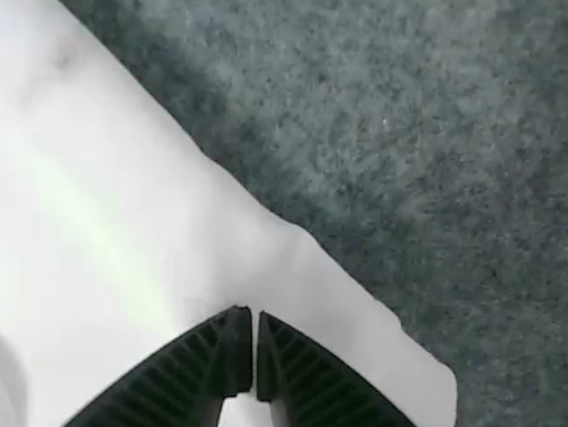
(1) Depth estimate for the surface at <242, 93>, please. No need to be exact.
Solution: 0.14 meters
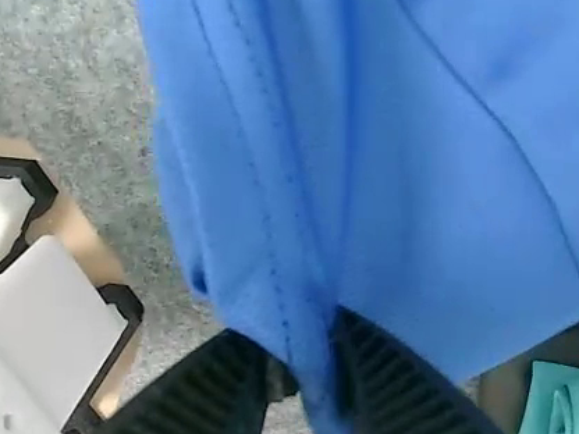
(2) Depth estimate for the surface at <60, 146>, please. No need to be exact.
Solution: 0.21 meters
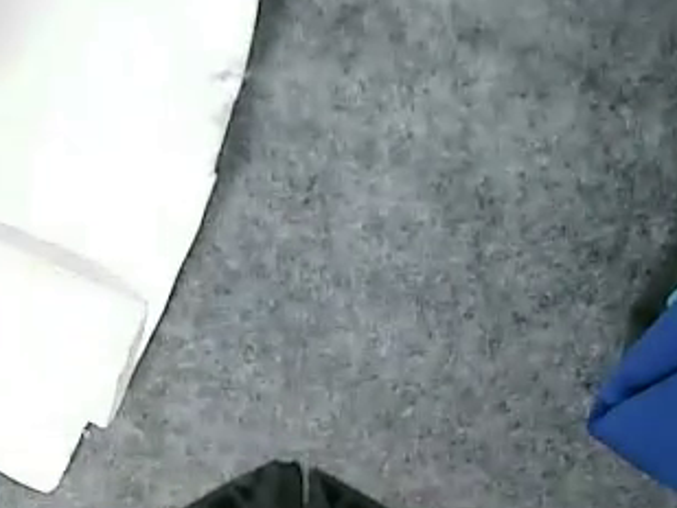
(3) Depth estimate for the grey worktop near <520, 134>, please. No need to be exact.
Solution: 0.21 meters
